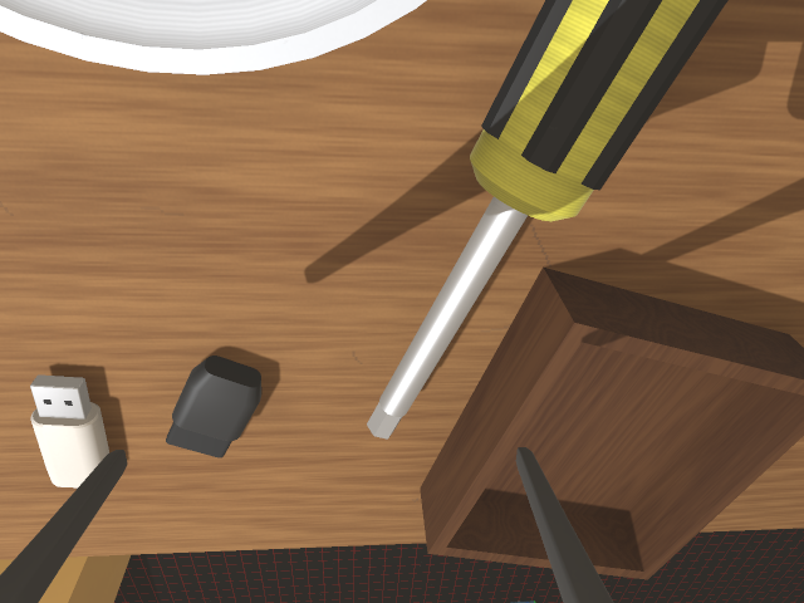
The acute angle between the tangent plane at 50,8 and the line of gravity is 57°.
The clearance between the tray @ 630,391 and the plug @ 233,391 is 0.06 m.
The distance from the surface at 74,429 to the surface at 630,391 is 0.16 m.
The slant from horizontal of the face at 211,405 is 0°.
